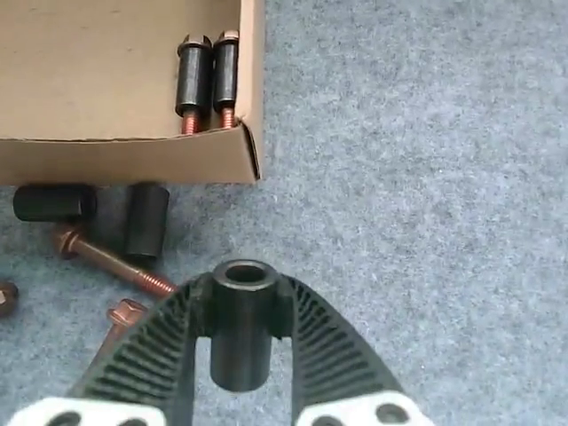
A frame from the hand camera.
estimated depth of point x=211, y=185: 0.208 m
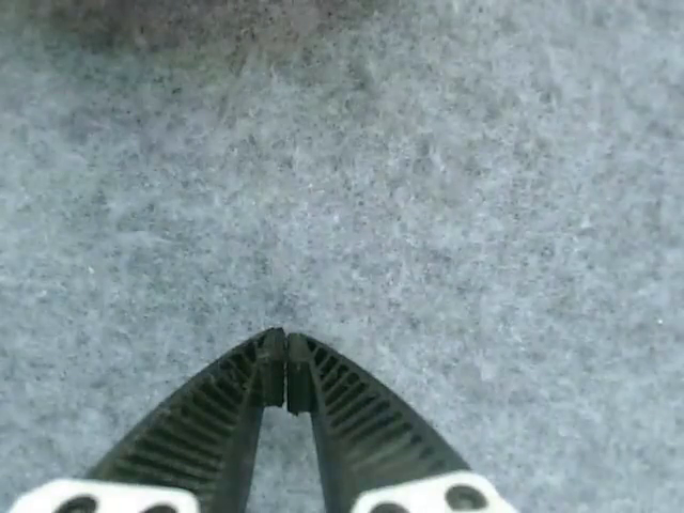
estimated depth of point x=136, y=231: 0.136 m
